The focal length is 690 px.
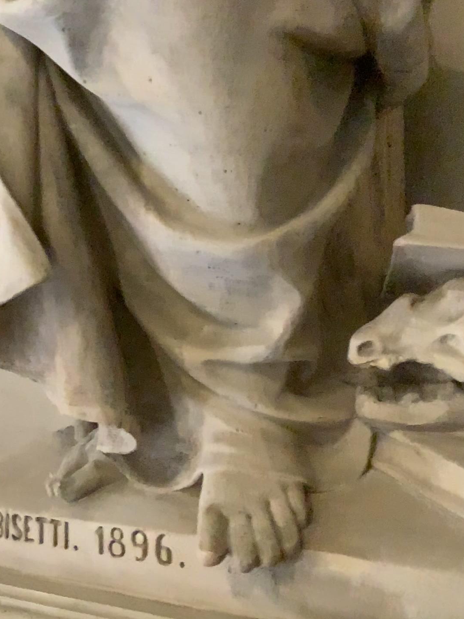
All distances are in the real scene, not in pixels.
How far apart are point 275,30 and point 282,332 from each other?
1.70ft

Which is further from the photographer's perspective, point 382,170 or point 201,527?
point 382,170

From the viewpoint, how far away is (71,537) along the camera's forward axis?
1.41 meters

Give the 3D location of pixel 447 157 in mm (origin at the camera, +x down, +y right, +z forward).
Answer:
(-445, 631, 2014)

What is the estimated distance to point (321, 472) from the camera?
134 centimetres

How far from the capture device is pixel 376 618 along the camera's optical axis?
112cm

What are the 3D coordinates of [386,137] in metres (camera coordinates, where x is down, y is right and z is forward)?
(-0.42, 0.38, 1.70)

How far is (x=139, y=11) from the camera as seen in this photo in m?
1.03

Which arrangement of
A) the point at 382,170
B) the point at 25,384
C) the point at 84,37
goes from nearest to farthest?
the point at 84,37, the point at 382,170, the point at 25,384

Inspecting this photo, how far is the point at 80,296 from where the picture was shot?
1255 millimetres

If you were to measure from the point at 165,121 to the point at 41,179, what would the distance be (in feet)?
0.94

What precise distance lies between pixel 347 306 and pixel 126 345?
48 cm

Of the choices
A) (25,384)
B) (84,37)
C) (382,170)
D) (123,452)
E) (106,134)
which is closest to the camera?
(84,37)

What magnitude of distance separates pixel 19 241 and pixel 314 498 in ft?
2.30

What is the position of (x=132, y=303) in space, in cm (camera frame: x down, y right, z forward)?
(-1, -20, 139)

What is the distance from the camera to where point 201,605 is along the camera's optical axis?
126 cm

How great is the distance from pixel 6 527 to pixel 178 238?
77 cm

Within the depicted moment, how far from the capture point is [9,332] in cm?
138

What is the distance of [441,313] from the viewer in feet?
4.04

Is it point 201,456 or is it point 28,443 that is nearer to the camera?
point 201,456

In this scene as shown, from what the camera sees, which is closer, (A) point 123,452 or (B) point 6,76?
(B) point 6,76

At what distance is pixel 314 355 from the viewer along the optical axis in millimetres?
1387

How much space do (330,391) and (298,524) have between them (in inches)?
12.6
